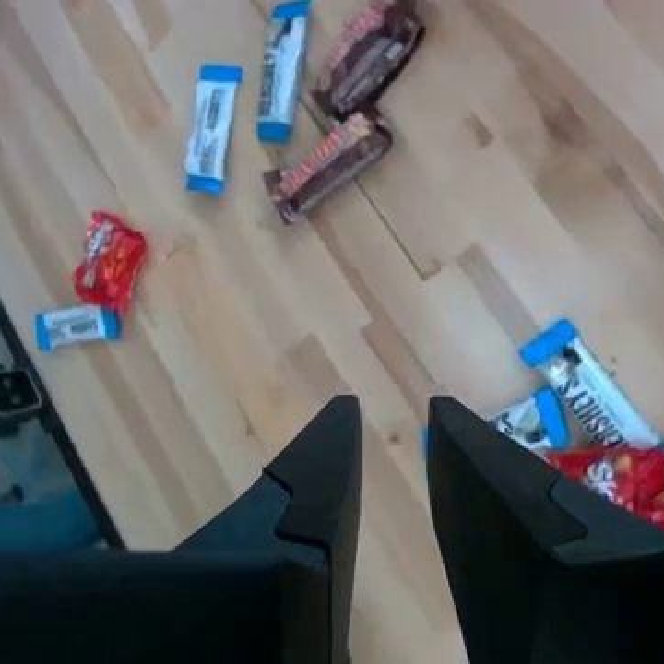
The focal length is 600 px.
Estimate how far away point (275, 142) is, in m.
0.431
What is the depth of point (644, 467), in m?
0.321
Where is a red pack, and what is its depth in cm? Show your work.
Location: (117, 246)
Edges: (97, 302), (123, 221)
Size in the image = √((123 - 97)² + (302 - 221)²) = 85 px
Physical size ≈ 7.0 cm
Distance = focal length × physical size / size in the image = 600 × 7.0 / 85 = 49.4 cm
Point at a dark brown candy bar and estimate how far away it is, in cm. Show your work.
Location: (358, 141)
Edges: (275, 203), (388, 127)
Size in the image = √((388 - 275)² + (203 - 127)²) = 136 px
Physical size ≈ 9.3 cm
Distance = focal length × physical size / size in the image = 600 × 9.3 / 136 = 41.0 cm
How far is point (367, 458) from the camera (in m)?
0.418
